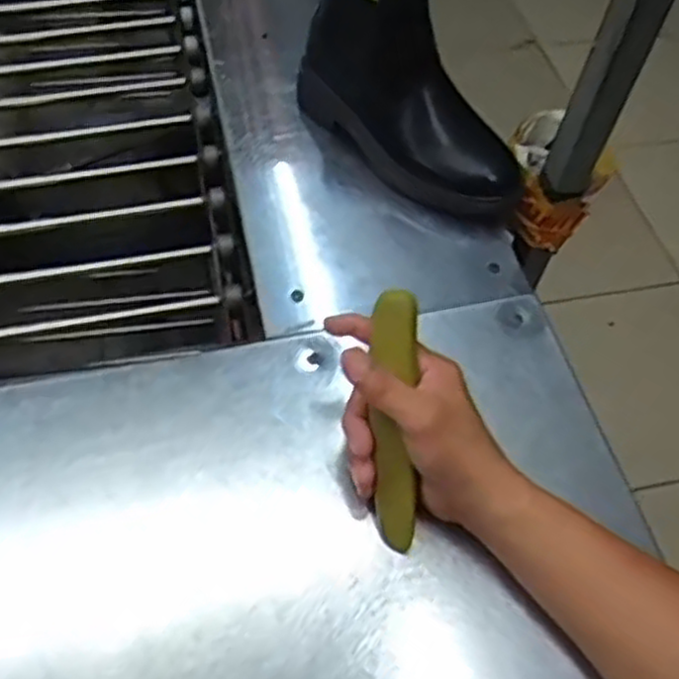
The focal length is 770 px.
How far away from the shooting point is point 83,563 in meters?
0.52

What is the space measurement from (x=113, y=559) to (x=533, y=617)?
0.903 ft

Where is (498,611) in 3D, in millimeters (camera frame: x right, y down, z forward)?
(100, 170, 513)

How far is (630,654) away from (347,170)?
0.45 metres

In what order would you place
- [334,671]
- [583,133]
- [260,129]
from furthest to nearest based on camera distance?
[260,129]
[583,133]
[334,671]

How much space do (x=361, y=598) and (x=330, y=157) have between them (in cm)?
39.7

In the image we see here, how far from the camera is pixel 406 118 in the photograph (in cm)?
68.8

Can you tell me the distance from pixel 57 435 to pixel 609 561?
37.7cm

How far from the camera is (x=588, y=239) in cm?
189.4

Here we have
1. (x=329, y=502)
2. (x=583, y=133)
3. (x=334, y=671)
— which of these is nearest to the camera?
(x=334, y=671)

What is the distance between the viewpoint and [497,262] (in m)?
0.67

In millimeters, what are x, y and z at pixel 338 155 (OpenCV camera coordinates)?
(-1, -176, 720)

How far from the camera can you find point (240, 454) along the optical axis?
56.5 cm

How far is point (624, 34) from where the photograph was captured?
54.0 cm

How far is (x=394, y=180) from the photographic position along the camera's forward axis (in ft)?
2.30

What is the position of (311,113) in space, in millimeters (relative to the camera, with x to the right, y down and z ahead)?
(-28, -226, 745)

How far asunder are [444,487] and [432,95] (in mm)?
356

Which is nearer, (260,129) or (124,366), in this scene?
(124,366)

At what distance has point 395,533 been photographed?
531 millimetres

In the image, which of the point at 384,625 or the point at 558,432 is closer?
the point at 384,625

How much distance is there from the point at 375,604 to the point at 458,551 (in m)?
0.06

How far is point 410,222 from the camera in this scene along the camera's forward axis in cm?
70.1

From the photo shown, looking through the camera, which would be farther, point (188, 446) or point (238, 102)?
point (238, 102)
